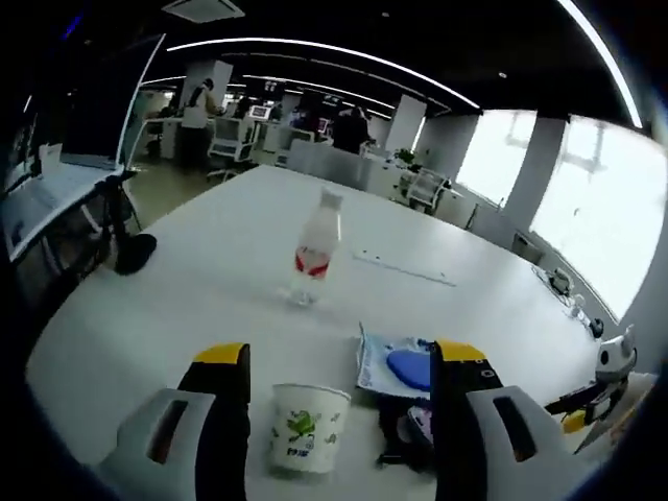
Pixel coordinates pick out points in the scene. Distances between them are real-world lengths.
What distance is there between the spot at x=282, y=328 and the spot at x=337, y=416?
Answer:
154mm
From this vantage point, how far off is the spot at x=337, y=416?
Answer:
147mm
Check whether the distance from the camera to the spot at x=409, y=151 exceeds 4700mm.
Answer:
no
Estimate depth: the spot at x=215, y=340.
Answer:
221mm
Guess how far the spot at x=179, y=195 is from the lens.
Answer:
2020mm
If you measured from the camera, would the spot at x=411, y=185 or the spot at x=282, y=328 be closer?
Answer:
the spot at x=282, y=328
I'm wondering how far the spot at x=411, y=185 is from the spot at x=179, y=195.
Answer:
3166mm
